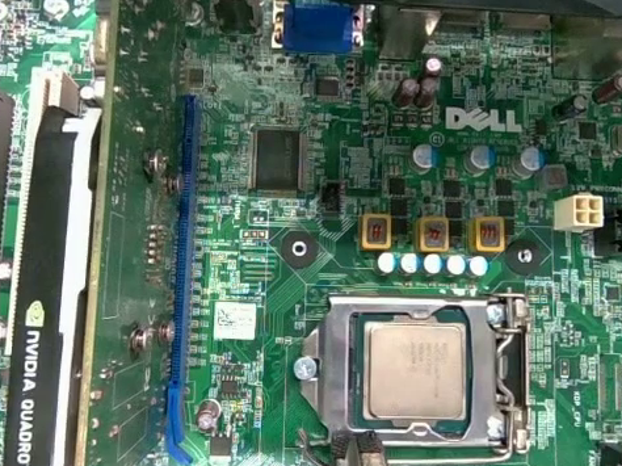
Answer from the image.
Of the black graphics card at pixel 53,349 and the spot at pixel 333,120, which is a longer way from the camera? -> spot at pixel 333,120
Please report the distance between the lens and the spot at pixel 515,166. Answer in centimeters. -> 17.4
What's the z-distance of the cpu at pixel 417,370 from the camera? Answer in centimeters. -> 16.1
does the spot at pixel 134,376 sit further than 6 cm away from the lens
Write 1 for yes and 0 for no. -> 1
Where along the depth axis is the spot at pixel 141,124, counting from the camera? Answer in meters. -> 0.117
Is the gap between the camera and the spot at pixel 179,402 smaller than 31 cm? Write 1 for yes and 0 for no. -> 1
